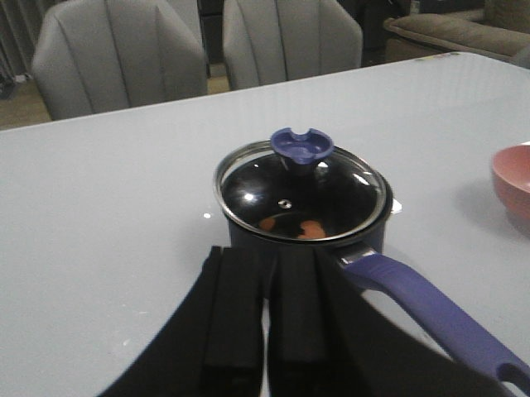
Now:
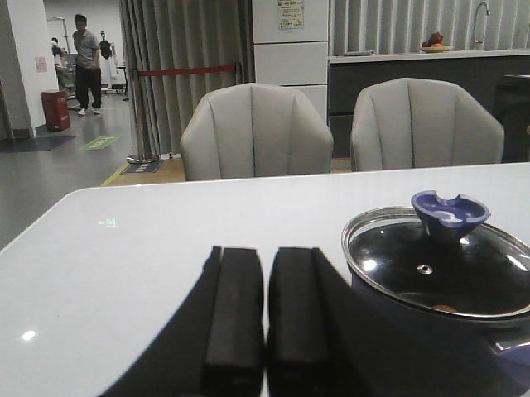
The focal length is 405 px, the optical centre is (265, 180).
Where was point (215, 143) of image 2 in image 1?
[74, 67]
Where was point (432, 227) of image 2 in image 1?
[289, 163]
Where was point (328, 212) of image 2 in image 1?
[205, 140]
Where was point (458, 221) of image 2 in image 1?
[309, 156]
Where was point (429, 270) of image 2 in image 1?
[289, 204]
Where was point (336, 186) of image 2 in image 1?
[211, 109]
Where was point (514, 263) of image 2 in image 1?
[359, 180]
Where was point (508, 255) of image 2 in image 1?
[354, 174]
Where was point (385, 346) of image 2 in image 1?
on the gripper
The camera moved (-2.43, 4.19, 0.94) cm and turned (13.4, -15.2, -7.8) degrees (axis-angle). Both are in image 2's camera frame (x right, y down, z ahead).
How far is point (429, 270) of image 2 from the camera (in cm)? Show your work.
Same point in image 1: (289, 204)
Lens distortion: small
Corrected for the turn = (289, 204) rotated by (-13.4, 15.2, 7.8) degrees = (394, 318)
Disparity in y = 318 − 270 = 48 px
Pixels from centre = 318 − 180 = 138 px
Depth = (focal length × move down − pixels from centre × move ahead) ÷ disparity = (405 × 4.19 − 138 × 0.94) ÷ 48 = (1696.95 − 129.72) ÷ 48 = 1567.23 ÷ 48 = 32.7 cm
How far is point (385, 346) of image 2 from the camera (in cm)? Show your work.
Same point in image 1: it moves with the camera, so can't triangulate
Estimated depth ≈ 6.9 cm
